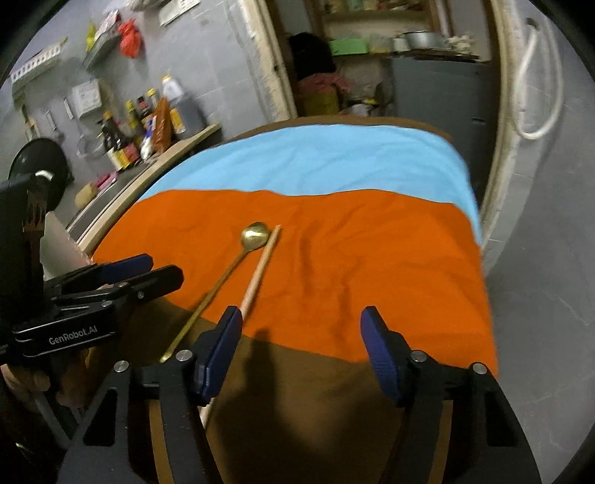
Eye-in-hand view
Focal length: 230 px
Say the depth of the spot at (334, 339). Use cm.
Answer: Around 12.5 cm.
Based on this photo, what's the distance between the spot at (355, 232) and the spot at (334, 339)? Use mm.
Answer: Looks like 88 mm.
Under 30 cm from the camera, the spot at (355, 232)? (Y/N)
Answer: Y
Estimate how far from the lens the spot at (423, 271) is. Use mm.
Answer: Its depth is about 139 mm.
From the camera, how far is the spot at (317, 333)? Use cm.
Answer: Estimated at 13.0 cm.
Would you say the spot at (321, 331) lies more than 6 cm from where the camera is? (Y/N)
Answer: Y
